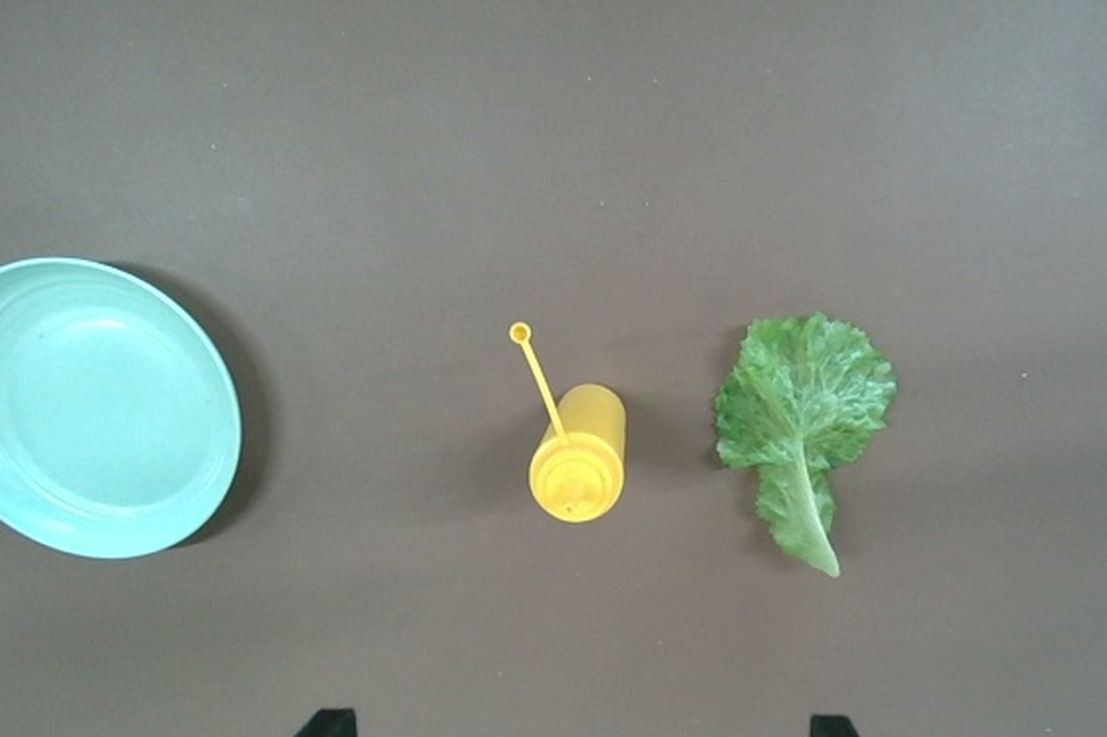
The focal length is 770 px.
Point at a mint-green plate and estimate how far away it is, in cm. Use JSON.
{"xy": [122, 428], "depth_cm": 51.6}
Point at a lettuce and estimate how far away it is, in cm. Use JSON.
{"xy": [801, 404], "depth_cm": 50.1}
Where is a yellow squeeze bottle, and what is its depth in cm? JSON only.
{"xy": [577, 467], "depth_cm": 37.2}
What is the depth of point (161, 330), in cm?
49.5
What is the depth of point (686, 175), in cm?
48.4
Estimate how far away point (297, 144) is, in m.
0.48
